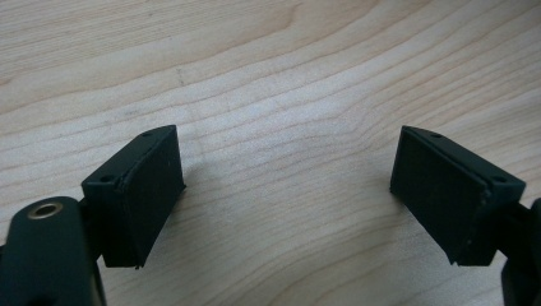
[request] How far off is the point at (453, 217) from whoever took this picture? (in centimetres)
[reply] 7
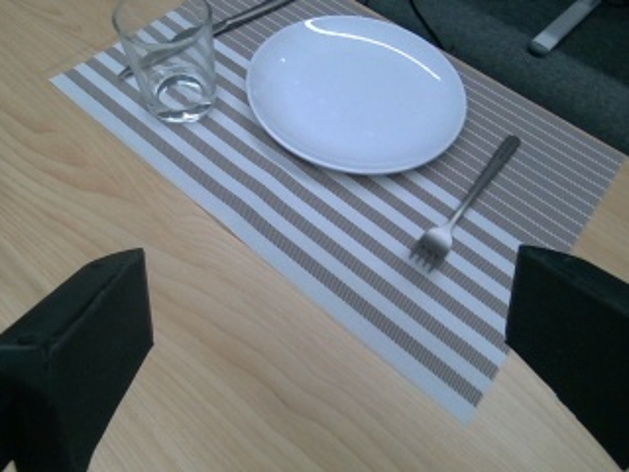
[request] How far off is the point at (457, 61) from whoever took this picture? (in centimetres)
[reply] 45
